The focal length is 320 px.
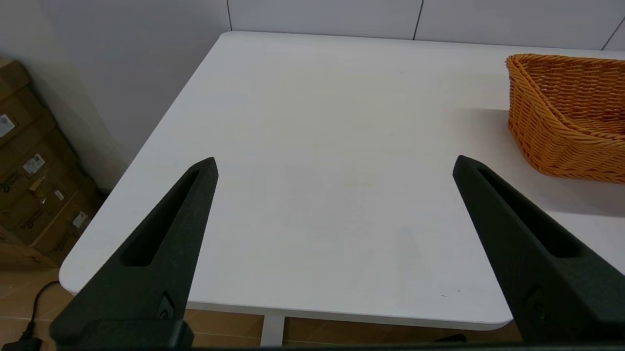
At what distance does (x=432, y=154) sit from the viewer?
16.71 inches

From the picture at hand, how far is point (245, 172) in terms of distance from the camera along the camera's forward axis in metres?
0.386

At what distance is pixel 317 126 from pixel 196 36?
0.439m

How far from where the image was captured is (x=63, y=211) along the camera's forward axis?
39.39 inches

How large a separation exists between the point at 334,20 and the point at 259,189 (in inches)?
18.51

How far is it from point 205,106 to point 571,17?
2.454ft

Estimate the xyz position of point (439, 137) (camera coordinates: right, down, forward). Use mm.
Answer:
(175, -61, 451)

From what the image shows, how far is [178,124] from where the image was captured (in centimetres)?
44.9

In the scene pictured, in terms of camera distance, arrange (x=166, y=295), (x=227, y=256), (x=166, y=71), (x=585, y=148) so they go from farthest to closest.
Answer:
(x=166, y=71) > (x=585, y=148) > (x=227, y=256) > (x=166, y=295)

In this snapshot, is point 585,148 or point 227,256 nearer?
point 227,256

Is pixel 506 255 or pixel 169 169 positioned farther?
pixel 169 169

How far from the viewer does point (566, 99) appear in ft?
1.541

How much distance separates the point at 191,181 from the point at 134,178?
0.322 meters

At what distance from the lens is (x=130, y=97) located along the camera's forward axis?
83.5 centimetres

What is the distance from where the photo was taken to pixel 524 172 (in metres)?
0.406

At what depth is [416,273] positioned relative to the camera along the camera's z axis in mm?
302

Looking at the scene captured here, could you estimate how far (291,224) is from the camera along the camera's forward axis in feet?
1.102

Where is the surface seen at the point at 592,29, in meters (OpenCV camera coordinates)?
(0.579, -0.318, 0.659)

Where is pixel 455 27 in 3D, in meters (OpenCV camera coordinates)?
(0.296, -0.328, 0.669)

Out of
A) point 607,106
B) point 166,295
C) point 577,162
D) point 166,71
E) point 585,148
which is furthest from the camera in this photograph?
point 166,71

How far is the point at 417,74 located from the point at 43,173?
104.9cm

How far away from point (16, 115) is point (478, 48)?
1.131 metres
